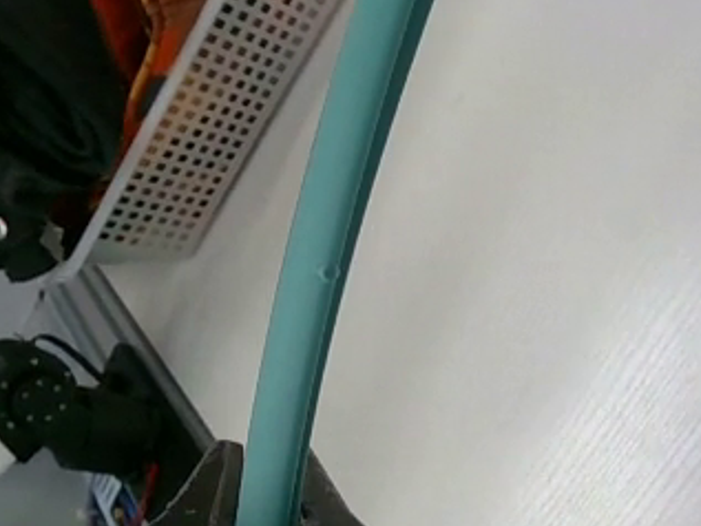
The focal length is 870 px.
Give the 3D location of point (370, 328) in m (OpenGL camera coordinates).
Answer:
(0.011, -0.038, -0.504)

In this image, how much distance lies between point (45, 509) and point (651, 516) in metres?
0.575

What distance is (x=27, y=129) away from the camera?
556mm

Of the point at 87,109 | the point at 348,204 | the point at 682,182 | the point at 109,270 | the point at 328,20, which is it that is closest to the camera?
the point at 348,204

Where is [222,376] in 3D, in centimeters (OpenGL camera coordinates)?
(-9.1, -8.1, -60.5)

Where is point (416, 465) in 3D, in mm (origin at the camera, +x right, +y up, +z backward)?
(34, -106, -450)

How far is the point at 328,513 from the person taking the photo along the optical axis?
104mm

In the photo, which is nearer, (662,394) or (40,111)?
(662,394)

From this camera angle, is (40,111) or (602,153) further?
(40,111)

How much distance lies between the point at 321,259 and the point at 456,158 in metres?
0.407

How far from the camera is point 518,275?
1.428 ft

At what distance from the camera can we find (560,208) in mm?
429

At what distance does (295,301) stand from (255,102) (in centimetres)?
53.8

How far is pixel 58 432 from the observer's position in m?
0.570

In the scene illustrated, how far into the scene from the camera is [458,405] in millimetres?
441

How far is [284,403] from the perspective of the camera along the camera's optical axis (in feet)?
0.303

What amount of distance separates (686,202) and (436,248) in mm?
140

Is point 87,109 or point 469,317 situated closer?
point 469,317

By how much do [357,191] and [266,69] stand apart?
52.8 centimetres

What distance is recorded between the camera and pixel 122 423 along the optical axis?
609 millimetres

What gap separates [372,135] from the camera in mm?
91

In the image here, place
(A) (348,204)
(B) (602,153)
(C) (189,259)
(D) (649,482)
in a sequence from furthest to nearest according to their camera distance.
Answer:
1. (C) (189,259)
2. (B) (602,153)
3. (D) (649,482)
4. (A) (348,204)

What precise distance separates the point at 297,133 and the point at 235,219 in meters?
0.081
